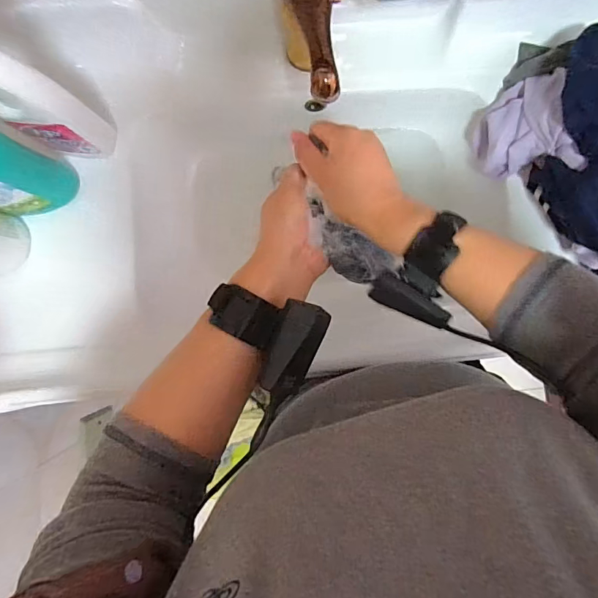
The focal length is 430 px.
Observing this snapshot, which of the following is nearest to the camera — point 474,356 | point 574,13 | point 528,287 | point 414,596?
point 414,596

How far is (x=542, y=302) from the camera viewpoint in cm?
28.7

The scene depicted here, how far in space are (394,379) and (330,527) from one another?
0.191 metres

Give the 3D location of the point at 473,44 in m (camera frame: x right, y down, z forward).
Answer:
(0.241, -0.351, 0.538)

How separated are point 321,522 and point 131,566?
0.306 ft

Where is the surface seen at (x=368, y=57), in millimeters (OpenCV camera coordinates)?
(103, -350, 581)

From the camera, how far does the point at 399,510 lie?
217 millimetres

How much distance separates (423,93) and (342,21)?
0.157 meters

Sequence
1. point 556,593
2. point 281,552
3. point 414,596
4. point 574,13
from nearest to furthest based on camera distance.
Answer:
point 556,593
point 414,596
point 281,552
point 574,13

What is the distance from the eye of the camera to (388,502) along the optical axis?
22.2 cm

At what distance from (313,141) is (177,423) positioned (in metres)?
0.254

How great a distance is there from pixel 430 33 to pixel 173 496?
0.605m

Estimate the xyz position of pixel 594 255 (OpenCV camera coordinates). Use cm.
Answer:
(35.6, -5.4, 48.6)

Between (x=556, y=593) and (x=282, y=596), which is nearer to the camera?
(x=556, y=593)

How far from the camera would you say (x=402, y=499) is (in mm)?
220

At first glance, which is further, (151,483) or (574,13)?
(574,13)

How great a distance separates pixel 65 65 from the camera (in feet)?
1.805

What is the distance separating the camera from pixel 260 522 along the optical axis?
0.228 metres

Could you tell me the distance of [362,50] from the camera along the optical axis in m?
0.576

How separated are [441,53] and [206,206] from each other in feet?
1.340

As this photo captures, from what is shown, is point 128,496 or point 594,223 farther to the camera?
point 594,223

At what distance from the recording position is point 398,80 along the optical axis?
1.954 feet

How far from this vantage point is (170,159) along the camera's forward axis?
2.042ft
